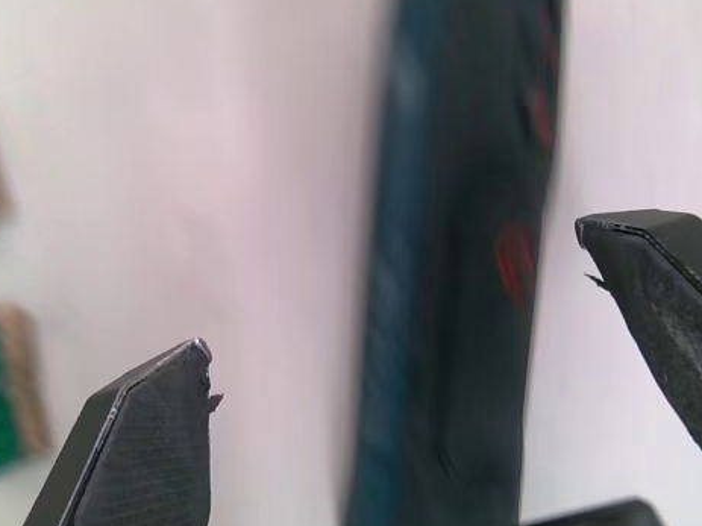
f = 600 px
Taking depth into account, what's the distance between the point at (46,513) and the point at (657,360) (mm)?
Answer:
79
How far back from the lens is the point at (657,360) (mm)?
Answer:
82
What distance separates the point at (196,491) from the camera (mm)?
Answer:
87
